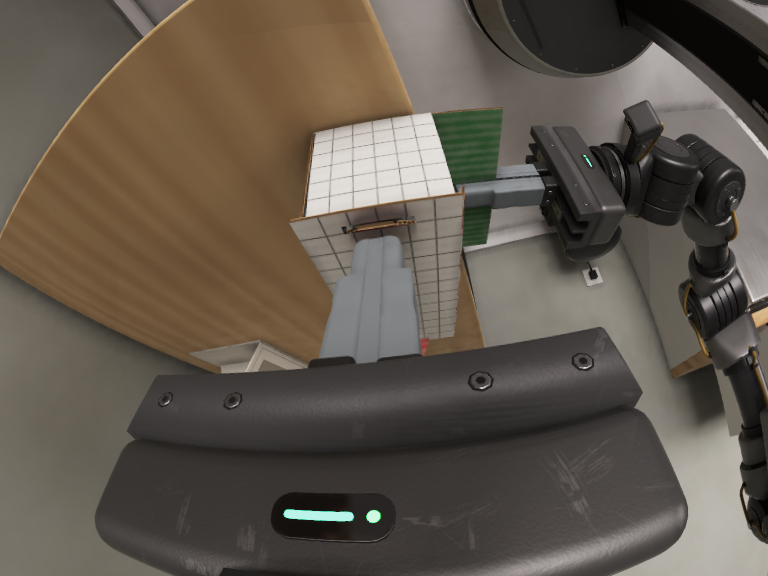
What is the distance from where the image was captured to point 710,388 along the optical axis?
0.913m

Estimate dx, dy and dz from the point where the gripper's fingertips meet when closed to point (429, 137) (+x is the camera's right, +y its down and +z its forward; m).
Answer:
(0.029, -0.076, 0.037)

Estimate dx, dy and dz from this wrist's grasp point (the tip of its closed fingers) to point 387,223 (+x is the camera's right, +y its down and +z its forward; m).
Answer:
(0.003, -0.014, -0.007)

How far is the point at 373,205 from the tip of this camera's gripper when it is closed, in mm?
24

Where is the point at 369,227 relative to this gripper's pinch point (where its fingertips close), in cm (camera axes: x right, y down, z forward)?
(-0.5, -1.2, -0.6)

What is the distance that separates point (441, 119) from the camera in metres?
0.206

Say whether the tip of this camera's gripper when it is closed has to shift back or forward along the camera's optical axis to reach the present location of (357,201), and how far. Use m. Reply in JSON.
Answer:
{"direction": "forward", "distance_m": 0.019}

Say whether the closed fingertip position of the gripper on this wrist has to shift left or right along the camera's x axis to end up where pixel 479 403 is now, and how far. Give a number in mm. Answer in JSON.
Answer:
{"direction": "right", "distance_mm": 18}

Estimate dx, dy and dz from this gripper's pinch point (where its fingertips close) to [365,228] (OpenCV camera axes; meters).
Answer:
(-0.007, -0.012, -0.006)

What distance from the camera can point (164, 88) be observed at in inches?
6.26

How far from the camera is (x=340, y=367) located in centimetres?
6.8

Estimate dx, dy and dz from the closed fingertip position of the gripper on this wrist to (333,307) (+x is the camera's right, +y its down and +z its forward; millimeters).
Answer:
(-15, 20, -43)

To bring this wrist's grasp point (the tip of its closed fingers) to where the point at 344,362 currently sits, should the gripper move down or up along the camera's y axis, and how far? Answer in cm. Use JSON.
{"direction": "down", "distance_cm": 3.2}

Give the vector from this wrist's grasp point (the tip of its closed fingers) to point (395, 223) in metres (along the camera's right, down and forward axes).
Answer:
(0.006, -0.014, -0.006)

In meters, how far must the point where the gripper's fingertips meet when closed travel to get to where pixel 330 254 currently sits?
0.041

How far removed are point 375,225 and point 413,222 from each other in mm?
22

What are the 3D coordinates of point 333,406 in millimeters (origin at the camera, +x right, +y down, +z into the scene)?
(-9, 22, 60)

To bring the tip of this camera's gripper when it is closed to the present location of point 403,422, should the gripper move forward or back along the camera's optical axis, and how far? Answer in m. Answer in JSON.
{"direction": "back", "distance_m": 0.098}

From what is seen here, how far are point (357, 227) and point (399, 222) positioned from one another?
0.062 ft
